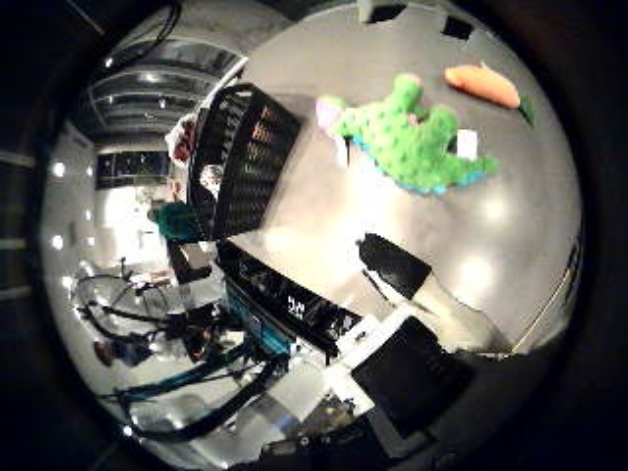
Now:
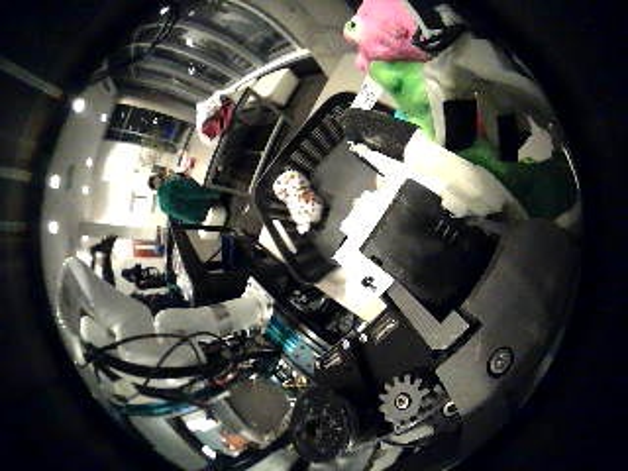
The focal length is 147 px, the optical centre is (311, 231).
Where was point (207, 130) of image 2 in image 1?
[179, 156]
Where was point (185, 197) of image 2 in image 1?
[179, 219]
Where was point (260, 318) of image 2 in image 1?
[219, 294]
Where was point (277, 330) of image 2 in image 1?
[233, 303]
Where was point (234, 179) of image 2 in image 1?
hidden
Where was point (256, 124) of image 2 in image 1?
hidden
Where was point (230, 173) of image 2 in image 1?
hidden
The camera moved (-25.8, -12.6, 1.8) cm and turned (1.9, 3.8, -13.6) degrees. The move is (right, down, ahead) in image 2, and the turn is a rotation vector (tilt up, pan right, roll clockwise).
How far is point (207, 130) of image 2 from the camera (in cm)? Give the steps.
In image 1: (179, 156)
Lens distortion: too large to triangulate
Depth ≈ 93.0 cm
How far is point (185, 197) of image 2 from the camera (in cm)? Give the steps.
In image 1: (179, 219)
Lens distortion: too large to triangulate
Depth ≈ 147.3 cm
